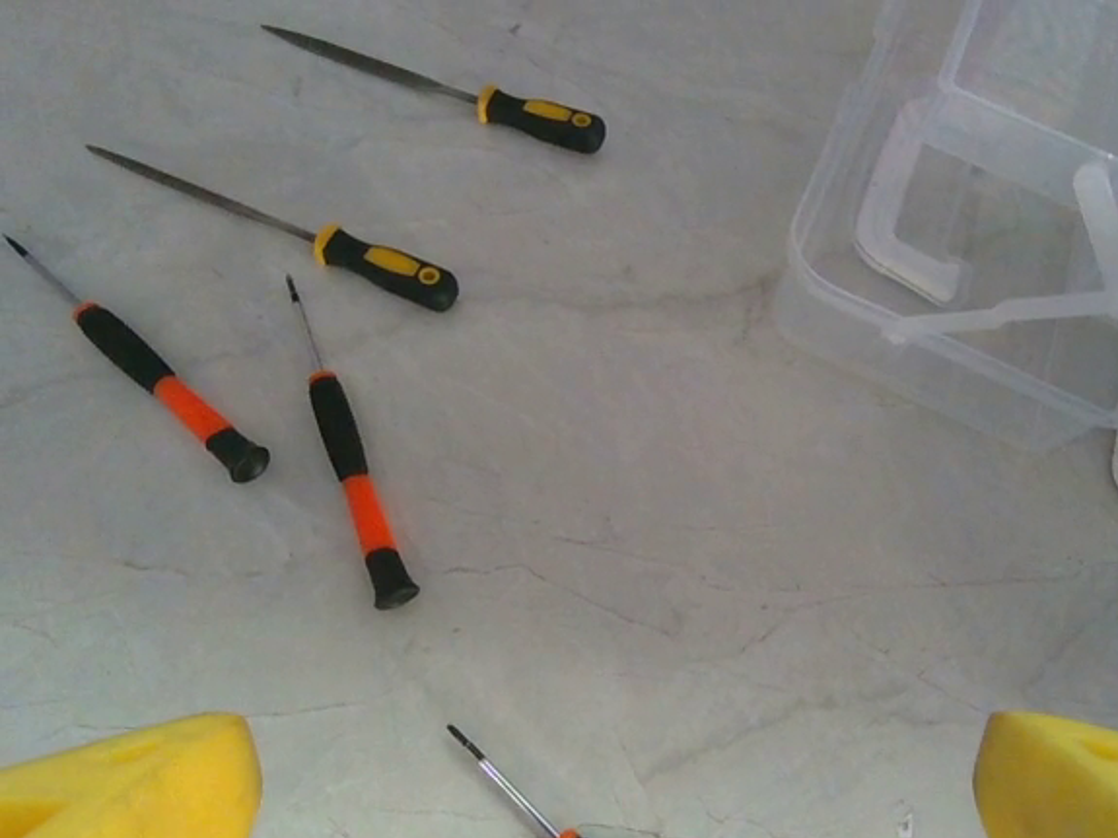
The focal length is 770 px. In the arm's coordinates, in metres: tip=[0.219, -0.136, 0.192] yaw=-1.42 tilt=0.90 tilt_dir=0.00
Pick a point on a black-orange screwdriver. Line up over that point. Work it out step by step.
Black-orange screwdriver: pixel (395, 588)
Where the gripper would land: (518, 800)
Gap right in the picture ≈ -0.046 m
Gap up in the picture ≈ 0.067 m
Picture right, in the arm's axes = (cos(yaw), sin(yaw)) = (cos(-1.42), sin(-1.42)) = (0.150, -0.989)
Picture up, in the arm's axes = (-sin(yaw), cos(yaw)) = (0.989, 0.150)
Move = gap right × picture right + gap up × picture up = -0.046 × (0.150, -0.989) + 0.067 × (0.989, 0.150) = (0.059, 0.056) m
Target = tip + move = (0.219, -0.136) + (0.059, 0.056) = (0.278, -0.080) m
Distance to move = √(0.059² + 0.056²) = 0.081 m
Lined up already (within 0.02 m)? 0.081 ≥ 0.02, so no
